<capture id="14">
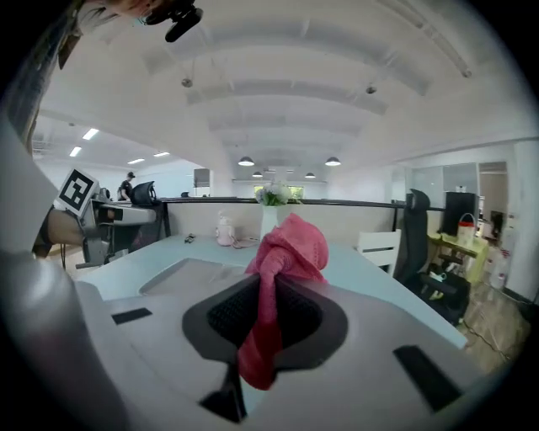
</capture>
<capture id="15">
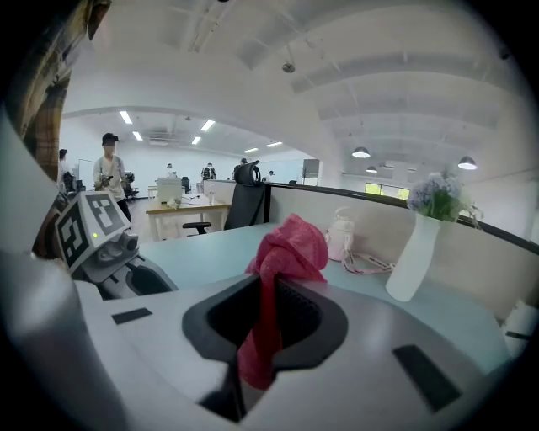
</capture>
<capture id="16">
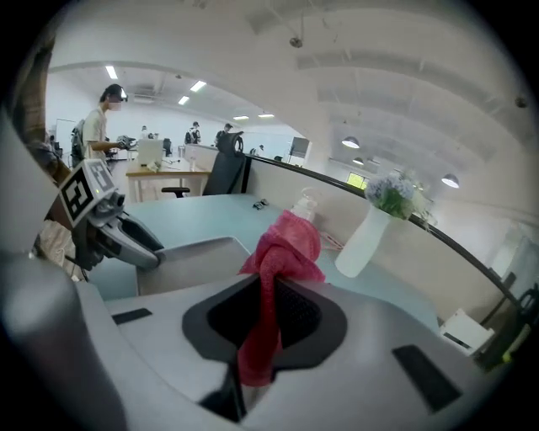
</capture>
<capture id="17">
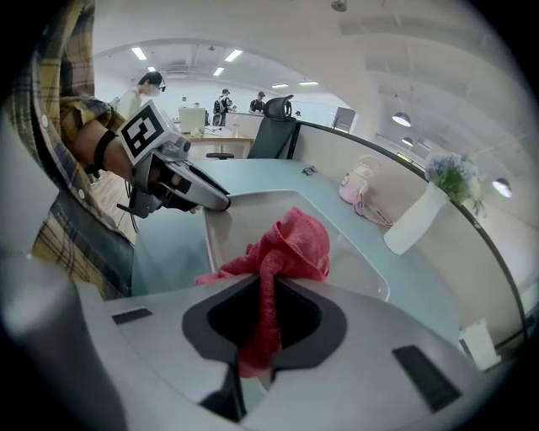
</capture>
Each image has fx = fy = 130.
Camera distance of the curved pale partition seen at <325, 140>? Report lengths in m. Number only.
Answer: 0.62
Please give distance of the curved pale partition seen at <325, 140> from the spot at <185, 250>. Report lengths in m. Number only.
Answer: 0.78
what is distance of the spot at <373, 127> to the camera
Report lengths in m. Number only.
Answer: 3.57
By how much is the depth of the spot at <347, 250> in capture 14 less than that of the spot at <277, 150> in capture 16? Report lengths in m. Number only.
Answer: 4.37
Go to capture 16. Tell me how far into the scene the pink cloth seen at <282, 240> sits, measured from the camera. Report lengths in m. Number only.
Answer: 0.11
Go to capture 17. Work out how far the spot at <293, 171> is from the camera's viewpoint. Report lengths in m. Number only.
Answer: 0.61
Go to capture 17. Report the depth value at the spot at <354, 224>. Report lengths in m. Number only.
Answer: 0.37
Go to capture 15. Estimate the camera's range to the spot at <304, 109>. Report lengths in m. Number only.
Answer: 3.06
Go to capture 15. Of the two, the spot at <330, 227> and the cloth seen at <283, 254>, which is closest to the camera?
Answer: cloth seen at <283, 254>
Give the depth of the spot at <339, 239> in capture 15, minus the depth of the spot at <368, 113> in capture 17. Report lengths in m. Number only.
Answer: -2.77
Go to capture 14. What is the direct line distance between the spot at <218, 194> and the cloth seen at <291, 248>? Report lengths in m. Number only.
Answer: 5.80
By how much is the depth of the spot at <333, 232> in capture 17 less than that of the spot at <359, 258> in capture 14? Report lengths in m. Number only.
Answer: 0.33
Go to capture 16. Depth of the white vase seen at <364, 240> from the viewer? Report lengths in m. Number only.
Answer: 0.32
